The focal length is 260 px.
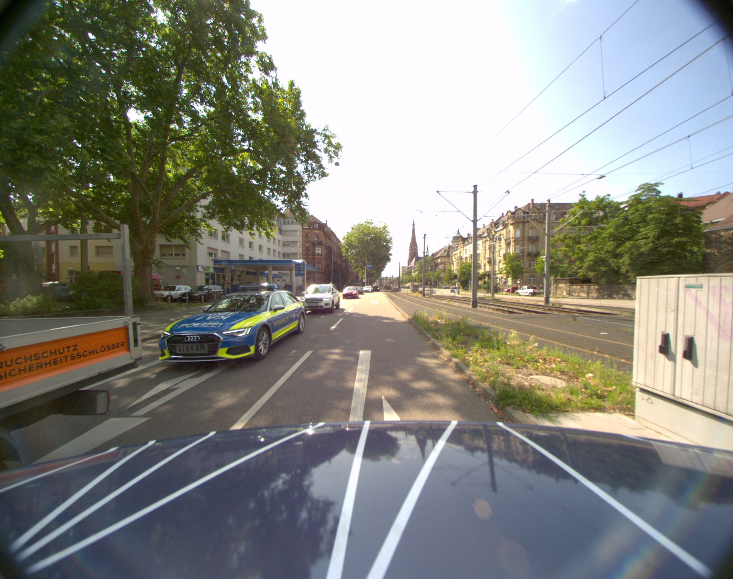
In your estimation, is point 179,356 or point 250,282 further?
point 250,282

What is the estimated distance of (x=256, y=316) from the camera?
5852 millimetres

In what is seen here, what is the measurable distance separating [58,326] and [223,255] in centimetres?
3166

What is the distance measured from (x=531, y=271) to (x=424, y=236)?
42.1 metres

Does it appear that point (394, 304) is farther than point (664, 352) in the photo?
Yes

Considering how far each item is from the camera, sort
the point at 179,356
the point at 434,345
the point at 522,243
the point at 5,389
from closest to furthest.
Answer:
the point at 5,389 → the point at 179,356 → the point at 434,345 → the point at 522,243

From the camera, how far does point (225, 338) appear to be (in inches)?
186

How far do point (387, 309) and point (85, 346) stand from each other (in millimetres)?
14906

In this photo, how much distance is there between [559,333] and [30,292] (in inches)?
1157

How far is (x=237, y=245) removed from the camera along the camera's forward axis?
4240cm

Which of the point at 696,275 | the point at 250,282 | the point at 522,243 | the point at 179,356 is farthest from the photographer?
the point at 522,243

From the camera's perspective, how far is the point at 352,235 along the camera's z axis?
232ft

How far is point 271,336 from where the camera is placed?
5.96 m

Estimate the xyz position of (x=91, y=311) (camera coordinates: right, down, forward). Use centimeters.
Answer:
(-1237, 87, 1152)

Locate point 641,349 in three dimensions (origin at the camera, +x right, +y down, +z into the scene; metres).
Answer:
(2.57, 0.54, 2.42)

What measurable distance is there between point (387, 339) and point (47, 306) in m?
13.2

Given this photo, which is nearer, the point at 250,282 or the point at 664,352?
the point at 664,352

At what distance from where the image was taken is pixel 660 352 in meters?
2.28

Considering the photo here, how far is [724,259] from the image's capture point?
2464cm

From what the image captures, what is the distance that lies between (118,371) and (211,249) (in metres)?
39.8

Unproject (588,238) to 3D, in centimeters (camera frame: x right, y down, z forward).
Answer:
(2765, -674, 3223)

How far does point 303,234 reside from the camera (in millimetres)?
64829

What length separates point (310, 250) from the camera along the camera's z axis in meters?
65.2
